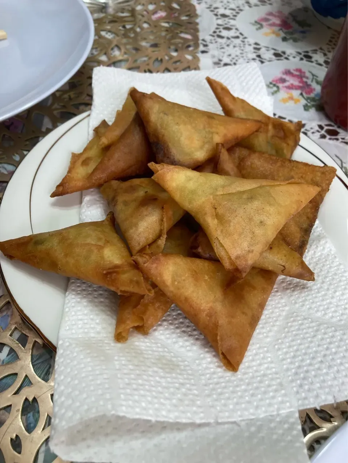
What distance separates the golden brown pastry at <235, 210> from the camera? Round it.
0.33 m, roughly.
